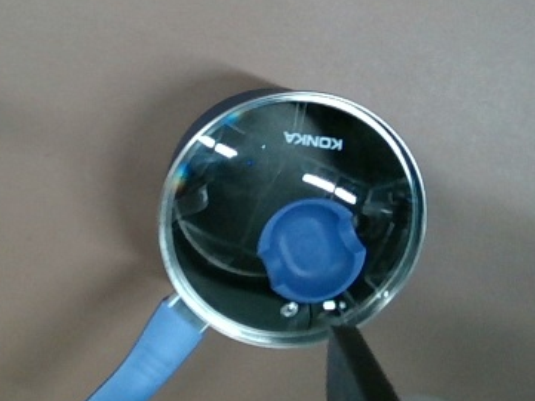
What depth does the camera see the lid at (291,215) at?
about 315 mm
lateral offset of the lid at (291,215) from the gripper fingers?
right: 62 mm
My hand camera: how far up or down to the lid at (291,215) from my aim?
up: 8 mm
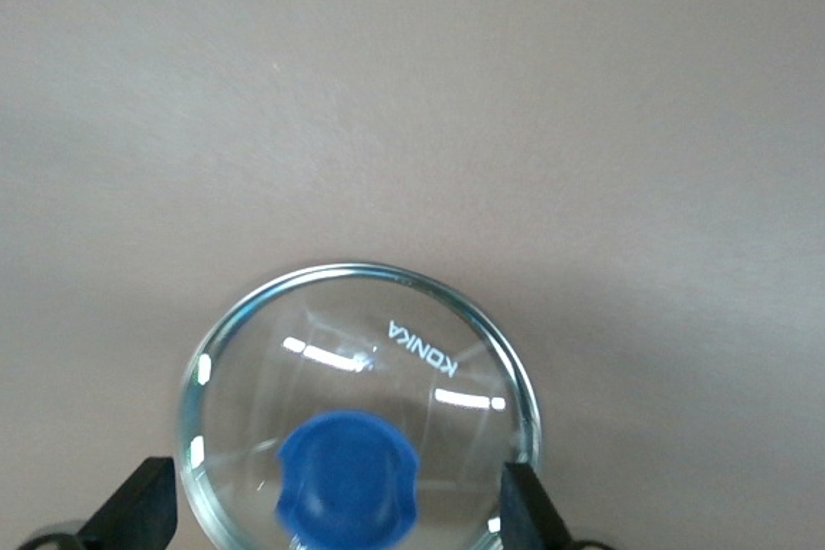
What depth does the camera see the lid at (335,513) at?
about 218 mm
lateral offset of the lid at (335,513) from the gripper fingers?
left: 5 mm
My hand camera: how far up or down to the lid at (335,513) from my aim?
down: 34 mm
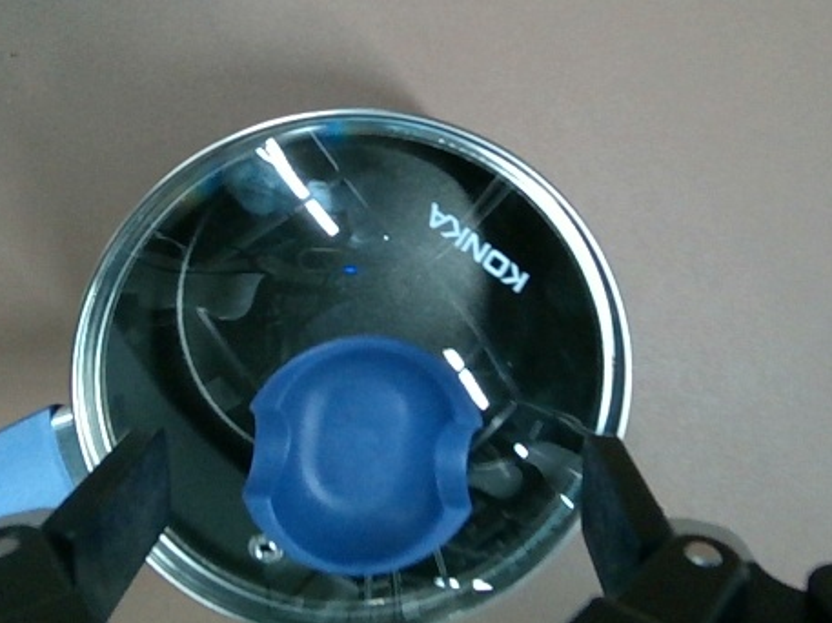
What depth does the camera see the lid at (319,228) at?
about 237 mm
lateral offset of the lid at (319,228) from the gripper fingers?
left: 24 mm
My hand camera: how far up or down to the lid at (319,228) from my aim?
up: 49 mm
